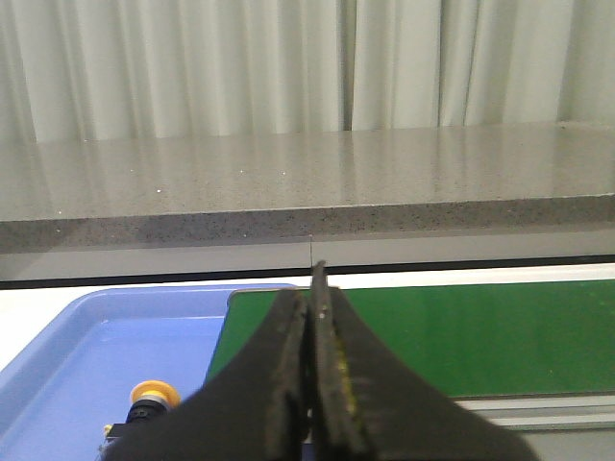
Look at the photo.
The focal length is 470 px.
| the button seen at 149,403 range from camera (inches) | 14.2 |
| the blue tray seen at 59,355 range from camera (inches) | 18.3 |
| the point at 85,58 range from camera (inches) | 40.2 |
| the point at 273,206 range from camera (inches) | 24.1 |
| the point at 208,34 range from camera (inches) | 39.5 |
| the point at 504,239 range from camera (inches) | 24.0 |
